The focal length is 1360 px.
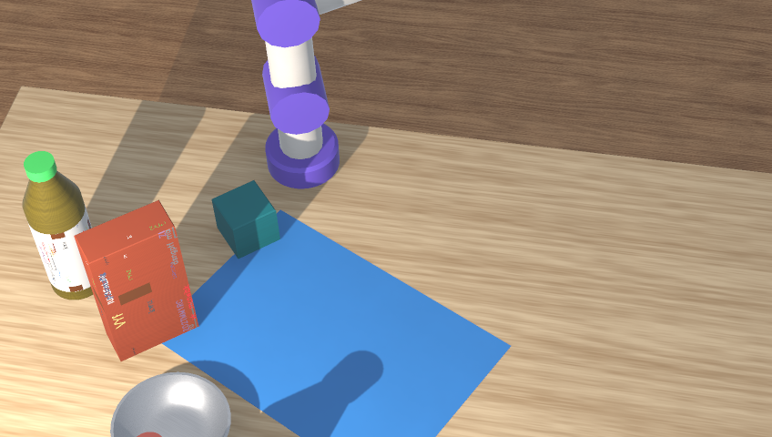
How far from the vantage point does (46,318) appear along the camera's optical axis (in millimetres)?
1449

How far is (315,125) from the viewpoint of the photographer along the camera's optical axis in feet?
4.87

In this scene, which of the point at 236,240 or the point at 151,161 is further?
the point at 151,161

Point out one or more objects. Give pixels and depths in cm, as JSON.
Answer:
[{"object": "cube", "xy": [246, 218], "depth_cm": 146.0}, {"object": "bottle", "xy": [56, 225], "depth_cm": 136.6}]

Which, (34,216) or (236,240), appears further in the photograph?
(236,240)

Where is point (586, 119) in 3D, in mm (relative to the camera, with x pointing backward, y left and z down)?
(-2577, -382, -188)

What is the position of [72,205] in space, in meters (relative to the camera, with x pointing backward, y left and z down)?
(-1.367, 0.316, -0.013)

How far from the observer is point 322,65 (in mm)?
2693

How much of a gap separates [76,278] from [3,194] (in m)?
0.19

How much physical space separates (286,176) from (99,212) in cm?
21.6

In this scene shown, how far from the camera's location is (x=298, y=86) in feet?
4.75

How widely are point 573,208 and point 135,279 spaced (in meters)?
0.50

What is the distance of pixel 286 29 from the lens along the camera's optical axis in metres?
1.37

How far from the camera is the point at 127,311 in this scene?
1.36 metres

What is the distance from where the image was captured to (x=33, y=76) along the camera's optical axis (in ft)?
8.85

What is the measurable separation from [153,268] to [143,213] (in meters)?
0.06

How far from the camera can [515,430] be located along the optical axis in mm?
1345

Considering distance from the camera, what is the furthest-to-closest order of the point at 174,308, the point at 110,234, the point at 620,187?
the point at 620,187
the point at 174,308
the point at 110,234
